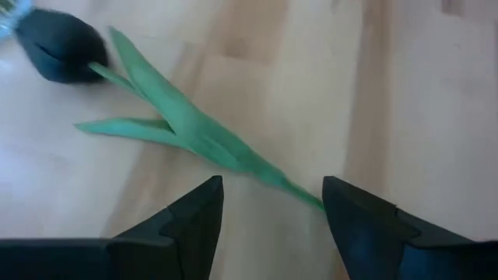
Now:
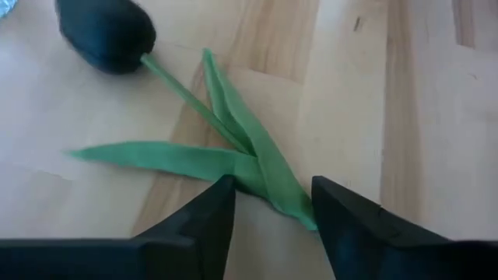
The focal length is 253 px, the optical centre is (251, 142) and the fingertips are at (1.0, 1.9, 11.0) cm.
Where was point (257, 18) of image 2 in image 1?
[232, 9]
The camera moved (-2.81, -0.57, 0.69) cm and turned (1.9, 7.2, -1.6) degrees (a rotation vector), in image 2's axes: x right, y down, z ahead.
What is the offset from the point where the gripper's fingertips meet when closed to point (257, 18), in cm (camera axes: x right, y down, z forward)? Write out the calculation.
In image 1: (232, 9)
Lens distortion: small
With the camera's turn undone = (232, 9) rotated by (-1.9, -7.2, 1.6) degrees = (204, 17)
Disparity in x = 204 - 257 = -53 px
Pixels from centre = 204 - 251 = -47 px
Depth = (focal length * move right - pixels from centre * move ahead) / disparity = (253 * (-2.81) - (-47) * 0.69) / (-53) = (-710.93 - (-32.43)) / (-53) = -678.5 / (-53) = 12.8 cm
Right of the camera = (x - centre x) * depth / focal length = (257 - 251) * 12.8 / 253 = 0.3 cm
Down from the camera = (y - centre y) * depth / focal length = (18 - 142) * 12.8 / 253 = -6.3 cm
Offset = (right, down, depth) - fingertips = (0.3, -6.3, 12.8) - (1.0, 1.9, 11.0) = (-0.7, -8.2, 1.8) cm
If I closed now, would that point be between the fingertips? no
